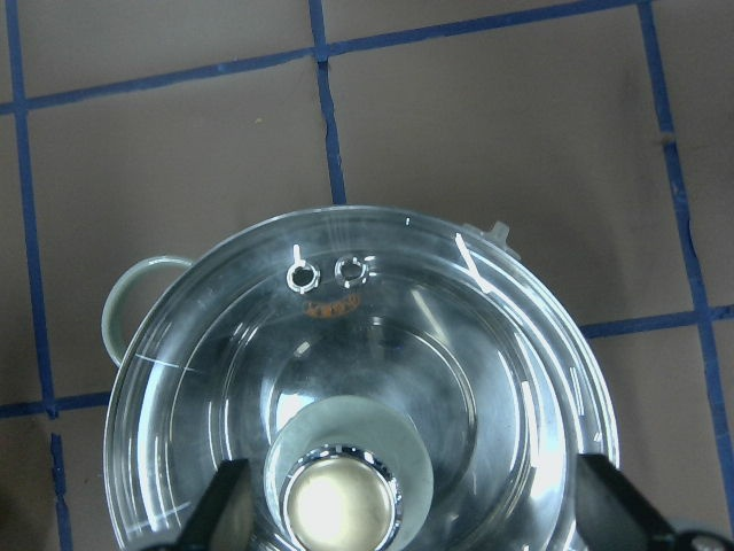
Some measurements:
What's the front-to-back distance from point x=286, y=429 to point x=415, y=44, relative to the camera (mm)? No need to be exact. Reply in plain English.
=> The distance from the camera to point x=415, y=44 exceeds that to point x=286, y=429 by 174 millimetres.
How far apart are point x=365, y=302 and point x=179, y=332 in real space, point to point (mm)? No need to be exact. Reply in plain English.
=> The segment joining point x=365, y=302 and point x=179, y=332 has a length of 111 millimetres.
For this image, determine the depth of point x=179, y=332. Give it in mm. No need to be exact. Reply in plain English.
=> From where the picture was taken, point x=179, y=332 is about 272 millimetres away.
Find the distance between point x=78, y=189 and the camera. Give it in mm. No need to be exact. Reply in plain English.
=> Point x=78, y=189 sits 415 millimetres from the camera.
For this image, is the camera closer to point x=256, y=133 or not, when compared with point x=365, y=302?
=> No
